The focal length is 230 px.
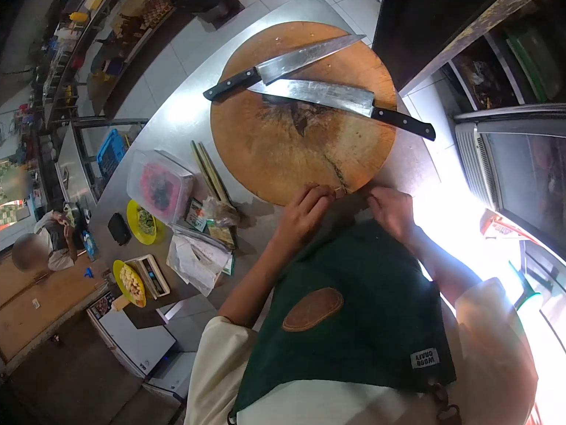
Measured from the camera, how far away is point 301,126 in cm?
41.6

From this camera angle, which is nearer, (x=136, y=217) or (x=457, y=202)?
(x=136, y=217)

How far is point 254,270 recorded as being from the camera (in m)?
0.431

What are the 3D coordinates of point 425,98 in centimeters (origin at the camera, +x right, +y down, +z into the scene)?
(85.0, -69.2, 102.6)

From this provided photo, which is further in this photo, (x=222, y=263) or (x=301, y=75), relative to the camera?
(x=222, y=263)

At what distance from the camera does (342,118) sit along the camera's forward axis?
0.388m

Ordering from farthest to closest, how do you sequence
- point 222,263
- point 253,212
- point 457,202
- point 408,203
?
point 457,202 > point 222,263 > point 253,212 > point 408,203

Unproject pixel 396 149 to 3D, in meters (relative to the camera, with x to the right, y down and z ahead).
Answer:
(0.254, -0.143, 0.446)

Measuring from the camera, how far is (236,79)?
1.301ft

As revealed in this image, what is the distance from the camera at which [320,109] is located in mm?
395

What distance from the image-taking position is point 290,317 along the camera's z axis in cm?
27.0

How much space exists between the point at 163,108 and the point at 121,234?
1.847ft

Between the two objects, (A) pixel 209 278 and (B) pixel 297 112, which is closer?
(B) pixel 297 112

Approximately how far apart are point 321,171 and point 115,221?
875mm

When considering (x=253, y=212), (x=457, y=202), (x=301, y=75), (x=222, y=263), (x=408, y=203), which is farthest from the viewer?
(x=457, y=202)

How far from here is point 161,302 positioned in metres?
0.979

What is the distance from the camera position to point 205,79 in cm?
53.2

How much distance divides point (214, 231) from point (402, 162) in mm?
530

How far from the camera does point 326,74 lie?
36.6cm

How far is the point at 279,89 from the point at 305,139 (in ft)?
0.381

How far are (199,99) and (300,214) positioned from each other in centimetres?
46.0

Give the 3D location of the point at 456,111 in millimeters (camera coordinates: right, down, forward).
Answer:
(1022, -607, 936)

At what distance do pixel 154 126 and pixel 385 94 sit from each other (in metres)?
0.640
